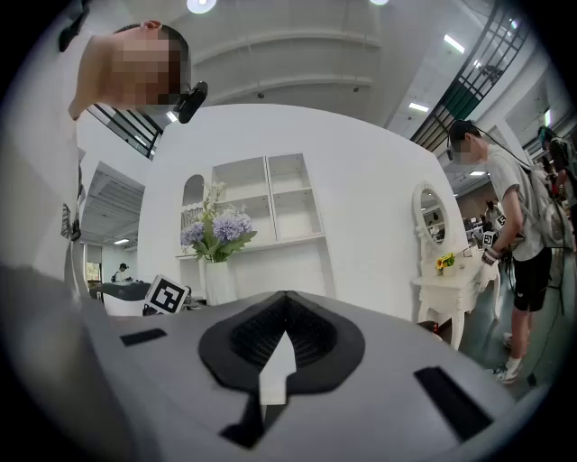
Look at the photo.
At what distance from the camera does pixel x=189, y=160 appear, in inches?
21.7 in
How far away does pixel x=187, y=157 sit from the point where this was shot, in inches?
21.8 in
Quick one: depth of pixel x=334, y=206, in inches?
21.5 in
